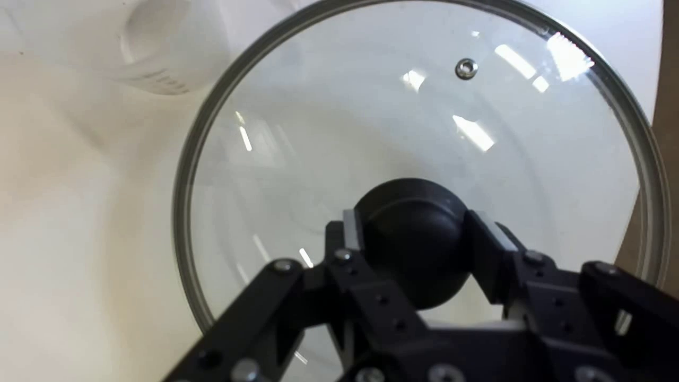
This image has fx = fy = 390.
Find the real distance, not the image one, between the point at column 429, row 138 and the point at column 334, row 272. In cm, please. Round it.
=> Straight line: 14 centimeters.
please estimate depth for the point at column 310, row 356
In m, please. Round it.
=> 0.24 meters from the camera.
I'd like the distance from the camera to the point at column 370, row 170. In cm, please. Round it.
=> 24 centimeters, roughly.
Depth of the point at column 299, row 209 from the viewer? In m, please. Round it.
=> 0.24 meters or so.
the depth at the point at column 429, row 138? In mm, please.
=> The point at column 429, row 138 sits about 237 millimeters away.
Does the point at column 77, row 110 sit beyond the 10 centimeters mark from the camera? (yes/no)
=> yes
